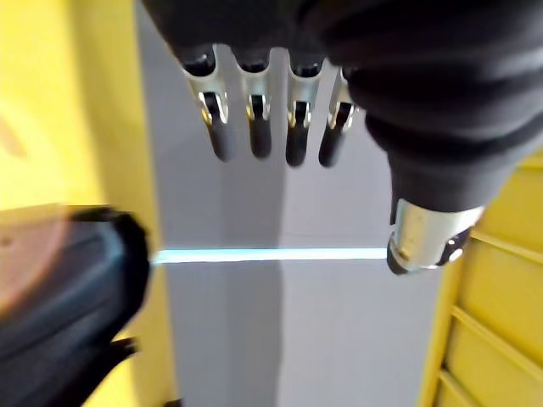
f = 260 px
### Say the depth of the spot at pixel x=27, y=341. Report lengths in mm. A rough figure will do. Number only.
173

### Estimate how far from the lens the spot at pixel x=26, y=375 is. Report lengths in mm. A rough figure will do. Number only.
166

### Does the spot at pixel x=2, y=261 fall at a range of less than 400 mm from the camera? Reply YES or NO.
YES

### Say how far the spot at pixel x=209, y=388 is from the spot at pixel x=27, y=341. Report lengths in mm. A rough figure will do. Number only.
912

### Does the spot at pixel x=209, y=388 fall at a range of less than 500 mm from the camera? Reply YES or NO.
NO

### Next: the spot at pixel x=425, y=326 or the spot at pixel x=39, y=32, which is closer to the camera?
spot at pixel x=39, y=32

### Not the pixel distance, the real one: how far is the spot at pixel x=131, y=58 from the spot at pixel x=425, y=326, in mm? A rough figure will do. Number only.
1240

